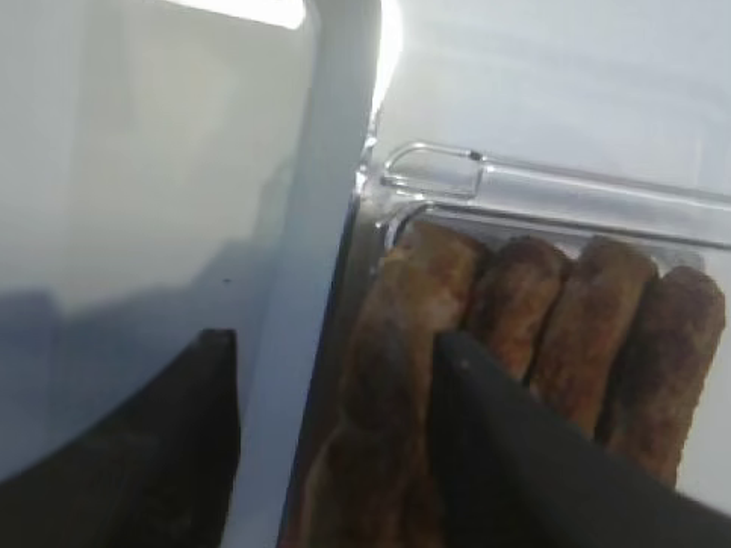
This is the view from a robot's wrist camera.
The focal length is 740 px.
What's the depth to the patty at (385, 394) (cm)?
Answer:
The patty at (385, 394) sits about 12.8cm away.
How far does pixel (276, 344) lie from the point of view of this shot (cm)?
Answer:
Approximately 19.4cm.
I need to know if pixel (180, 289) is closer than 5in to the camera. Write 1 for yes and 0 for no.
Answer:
0
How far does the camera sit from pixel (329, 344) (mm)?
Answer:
About 191mm from the camera.
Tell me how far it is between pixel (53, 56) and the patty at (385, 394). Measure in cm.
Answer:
It's about 10.7cm.
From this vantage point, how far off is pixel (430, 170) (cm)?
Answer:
Its depth is about 20.1cm.
